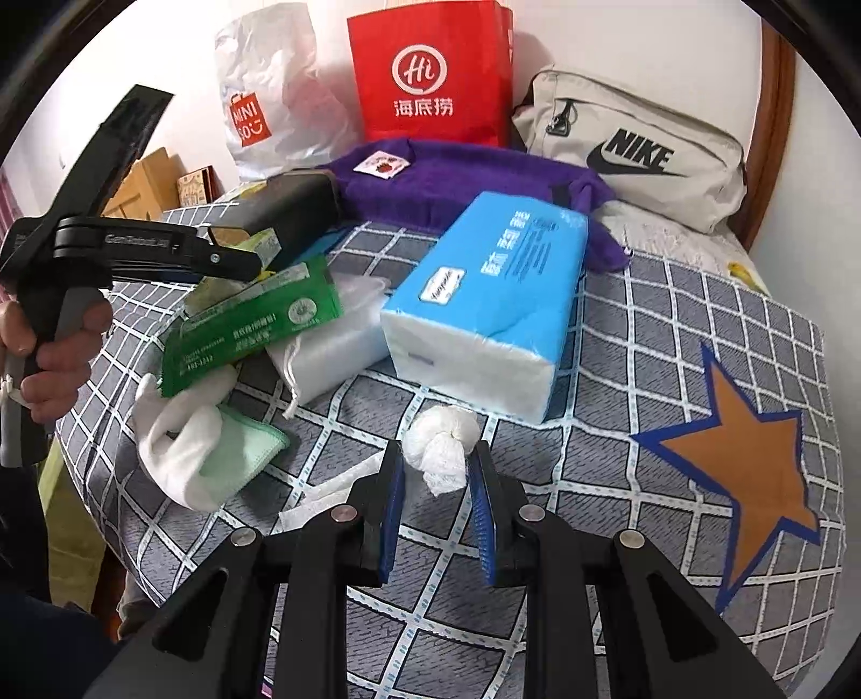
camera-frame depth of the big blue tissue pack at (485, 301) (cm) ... 15.1
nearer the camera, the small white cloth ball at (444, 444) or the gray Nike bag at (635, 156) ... small white cloth ball
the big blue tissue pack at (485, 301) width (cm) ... 8.6
